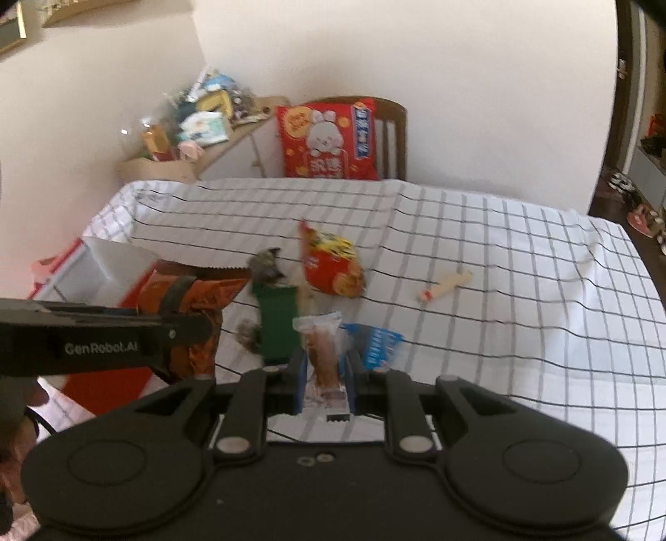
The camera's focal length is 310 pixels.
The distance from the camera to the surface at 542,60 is 62.5 cm.
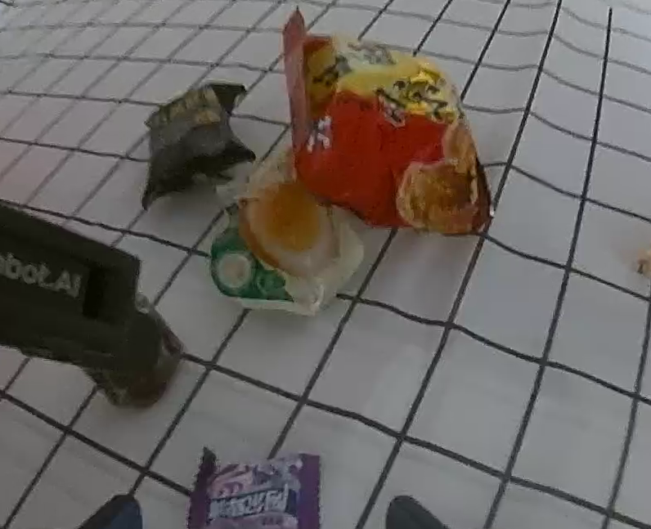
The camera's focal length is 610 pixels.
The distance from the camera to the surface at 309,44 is 23.9 cm.
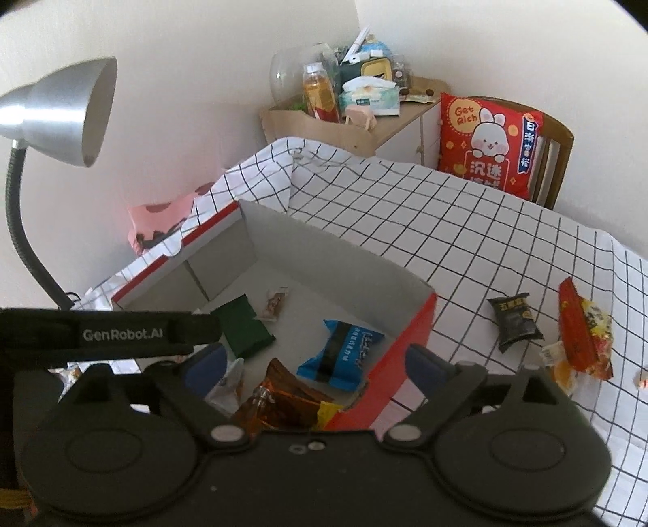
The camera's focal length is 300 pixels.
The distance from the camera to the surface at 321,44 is 64.9 cm.
